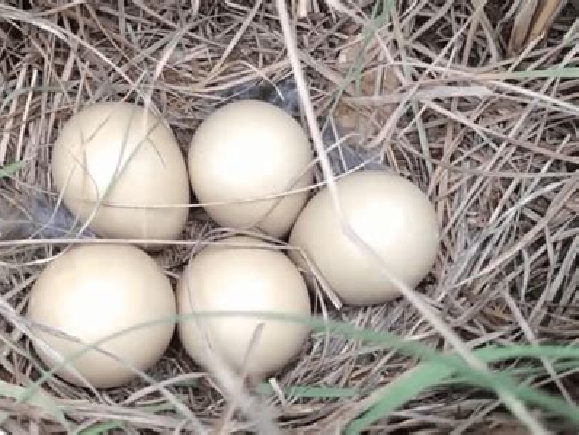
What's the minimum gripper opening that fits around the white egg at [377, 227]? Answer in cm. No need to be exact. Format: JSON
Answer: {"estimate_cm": 3}
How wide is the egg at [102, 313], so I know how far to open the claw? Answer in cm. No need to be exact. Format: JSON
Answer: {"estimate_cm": 3}
